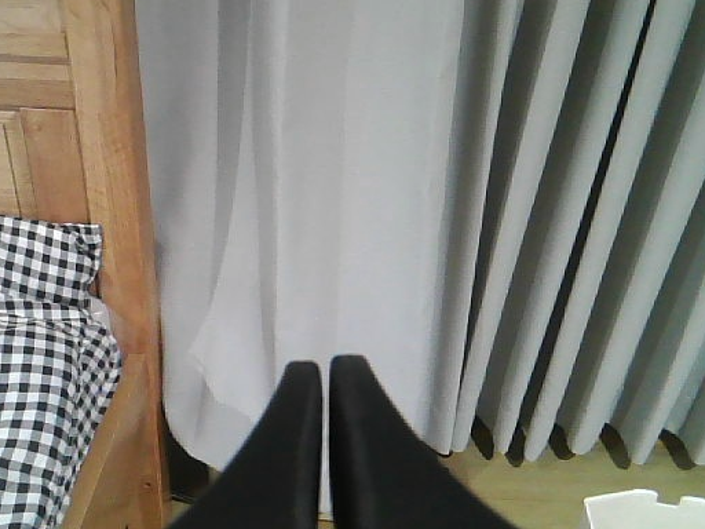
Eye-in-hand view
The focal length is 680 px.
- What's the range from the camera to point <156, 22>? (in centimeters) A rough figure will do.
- 84 centimeters.
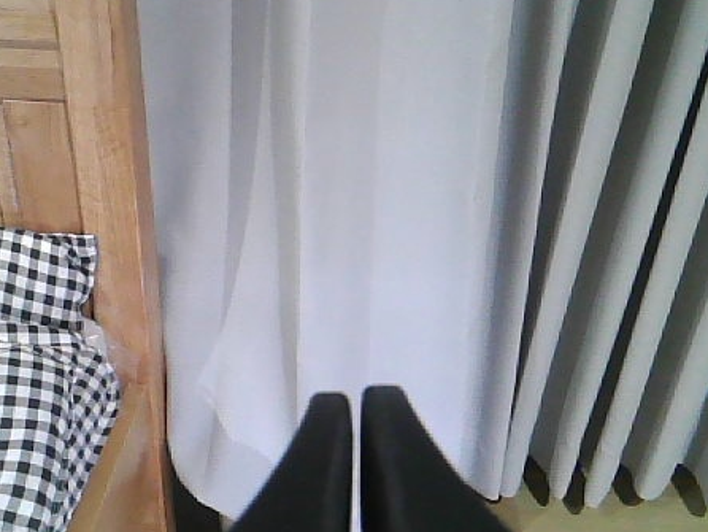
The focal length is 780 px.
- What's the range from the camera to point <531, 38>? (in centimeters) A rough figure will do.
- 95 centimeters.
